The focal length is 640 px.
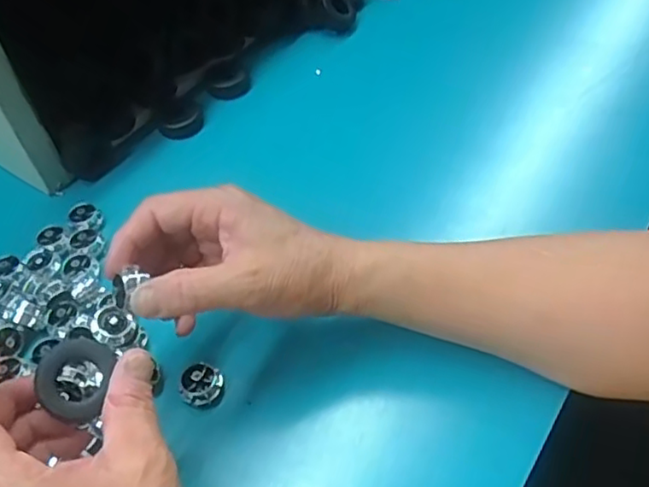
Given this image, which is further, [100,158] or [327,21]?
[327,21]

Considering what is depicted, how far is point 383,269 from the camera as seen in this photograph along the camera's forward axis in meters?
0.334

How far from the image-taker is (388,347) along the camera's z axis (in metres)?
0.367

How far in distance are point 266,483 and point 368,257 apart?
130mm

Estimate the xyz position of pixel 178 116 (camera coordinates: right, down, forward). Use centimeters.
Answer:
(-12.4, -10.8, 54.1)

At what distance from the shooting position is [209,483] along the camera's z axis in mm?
337

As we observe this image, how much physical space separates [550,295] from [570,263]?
0.020 metres

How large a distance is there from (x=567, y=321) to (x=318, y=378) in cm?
13.6

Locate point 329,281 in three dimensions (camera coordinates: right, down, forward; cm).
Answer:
(0.2, 1.9, 32.7)

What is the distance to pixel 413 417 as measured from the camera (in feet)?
1.164

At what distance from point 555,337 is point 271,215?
0.158 metres

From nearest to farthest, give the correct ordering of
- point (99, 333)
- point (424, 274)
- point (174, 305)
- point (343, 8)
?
1. point (174, 305)
2. point (424, 274)
3. point (99, 333)
4. point (343, 8)

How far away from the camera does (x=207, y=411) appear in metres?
0.359

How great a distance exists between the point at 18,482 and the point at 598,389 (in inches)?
10.98

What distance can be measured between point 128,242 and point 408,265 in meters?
0.147

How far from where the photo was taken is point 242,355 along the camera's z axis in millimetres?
373

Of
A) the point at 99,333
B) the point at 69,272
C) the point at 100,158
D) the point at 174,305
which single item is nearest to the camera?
the point at 174,305

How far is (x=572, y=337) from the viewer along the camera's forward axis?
33.0 centimetres

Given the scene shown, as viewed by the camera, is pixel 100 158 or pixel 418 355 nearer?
pixel 418 355

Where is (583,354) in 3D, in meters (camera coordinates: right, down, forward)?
(0.131, 0.056, 0.331)

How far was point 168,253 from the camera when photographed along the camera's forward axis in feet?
1.189

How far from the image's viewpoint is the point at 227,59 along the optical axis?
1.865ft

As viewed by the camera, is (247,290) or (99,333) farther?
(99,333)
